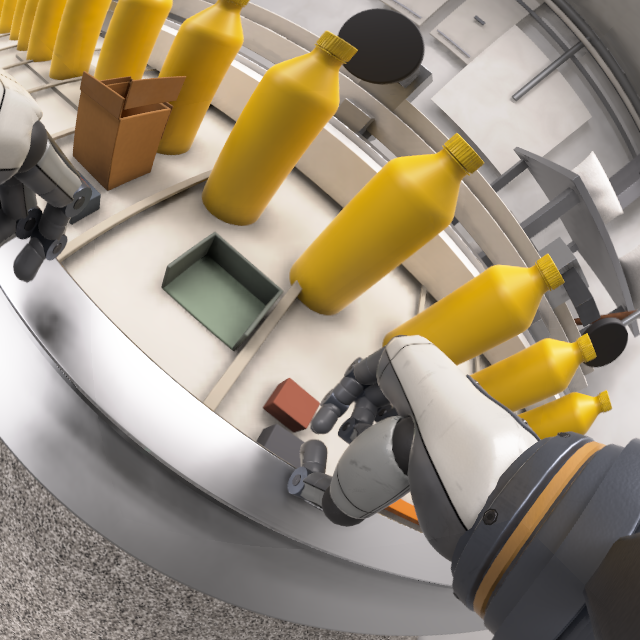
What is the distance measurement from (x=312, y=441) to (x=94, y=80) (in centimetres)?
46.8

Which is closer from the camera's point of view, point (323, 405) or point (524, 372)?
point (323, 405)

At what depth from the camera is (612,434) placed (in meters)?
0.932

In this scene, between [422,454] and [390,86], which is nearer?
[422,454]

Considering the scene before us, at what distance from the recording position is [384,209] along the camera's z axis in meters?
0.309

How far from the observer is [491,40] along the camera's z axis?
1.523m

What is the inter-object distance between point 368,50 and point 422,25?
10.302 ft

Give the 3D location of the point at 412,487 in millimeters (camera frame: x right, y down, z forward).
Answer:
(28, 51, 76)

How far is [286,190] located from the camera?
0.570 metres

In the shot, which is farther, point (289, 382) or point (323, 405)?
point (289, 382)

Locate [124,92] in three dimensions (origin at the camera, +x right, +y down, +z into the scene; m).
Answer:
(-0.306, -0.356, 0.284)

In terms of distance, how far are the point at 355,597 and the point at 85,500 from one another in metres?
0.205

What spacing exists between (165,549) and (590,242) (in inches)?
73.10

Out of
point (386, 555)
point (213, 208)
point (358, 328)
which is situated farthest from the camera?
point (358, 328)

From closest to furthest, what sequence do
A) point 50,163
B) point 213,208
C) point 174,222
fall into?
point 50,163 → point 174,222 → point 213,208

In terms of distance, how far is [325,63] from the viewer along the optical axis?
0.833 ft

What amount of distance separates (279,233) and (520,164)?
6.171 ft

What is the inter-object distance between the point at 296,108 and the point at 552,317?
0.909 meters

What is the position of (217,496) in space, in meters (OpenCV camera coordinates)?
(-0.051, 0.087, 0.120)

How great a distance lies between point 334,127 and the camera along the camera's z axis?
57.5 cm

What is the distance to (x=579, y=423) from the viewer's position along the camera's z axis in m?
0.426

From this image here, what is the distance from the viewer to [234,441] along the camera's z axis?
0.140 meters

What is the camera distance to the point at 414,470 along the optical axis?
7.5 cm
